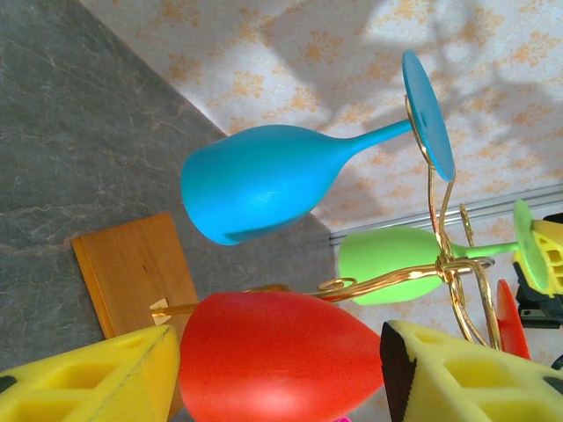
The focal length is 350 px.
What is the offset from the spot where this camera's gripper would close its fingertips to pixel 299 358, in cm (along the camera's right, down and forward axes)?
(1.0, 3.9, 8.0)

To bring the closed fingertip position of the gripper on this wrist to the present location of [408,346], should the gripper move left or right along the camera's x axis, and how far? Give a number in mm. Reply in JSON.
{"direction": "right", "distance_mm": 27}

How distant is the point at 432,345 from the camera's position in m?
0.075

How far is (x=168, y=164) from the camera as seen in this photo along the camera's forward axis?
0.477 metres

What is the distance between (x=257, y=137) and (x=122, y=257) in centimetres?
21.9

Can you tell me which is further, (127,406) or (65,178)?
(65,178)

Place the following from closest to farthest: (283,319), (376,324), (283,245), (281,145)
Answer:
1. (283,319)
2. (281,145)
3. (283,245)
4. (376,324)

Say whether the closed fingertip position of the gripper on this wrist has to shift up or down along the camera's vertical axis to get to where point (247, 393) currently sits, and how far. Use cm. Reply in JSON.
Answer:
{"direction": "down", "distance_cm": 5.9}

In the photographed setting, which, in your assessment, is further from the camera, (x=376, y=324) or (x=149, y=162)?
(x=376, y=324)

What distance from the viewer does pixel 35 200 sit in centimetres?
31.7

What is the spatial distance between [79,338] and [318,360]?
0.851ft

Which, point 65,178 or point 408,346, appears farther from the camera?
point 65,178

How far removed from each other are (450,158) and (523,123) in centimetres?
51.0

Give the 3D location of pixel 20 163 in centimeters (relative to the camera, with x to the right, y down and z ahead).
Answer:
(-23.4, -4.4, 31.3)

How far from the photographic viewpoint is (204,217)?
0.246 m

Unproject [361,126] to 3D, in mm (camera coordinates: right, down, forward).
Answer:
(146, -149, 601)

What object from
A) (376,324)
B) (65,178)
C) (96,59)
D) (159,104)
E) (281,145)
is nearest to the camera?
(281,145)

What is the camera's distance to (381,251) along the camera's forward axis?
0.354 meters

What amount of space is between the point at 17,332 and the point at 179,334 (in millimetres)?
160

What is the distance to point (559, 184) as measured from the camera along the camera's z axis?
28.98 inches

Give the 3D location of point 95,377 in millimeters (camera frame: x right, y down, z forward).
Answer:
(-39, 36, 73)

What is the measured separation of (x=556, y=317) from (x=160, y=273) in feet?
1.298

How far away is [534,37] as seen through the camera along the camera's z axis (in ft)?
1.468

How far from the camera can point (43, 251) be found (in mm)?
312

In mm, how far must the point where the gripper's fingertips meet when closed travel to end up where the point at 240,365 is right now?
100

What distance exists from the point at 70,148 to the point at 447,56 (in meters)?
0.488

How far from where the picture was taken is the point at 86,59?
400mm
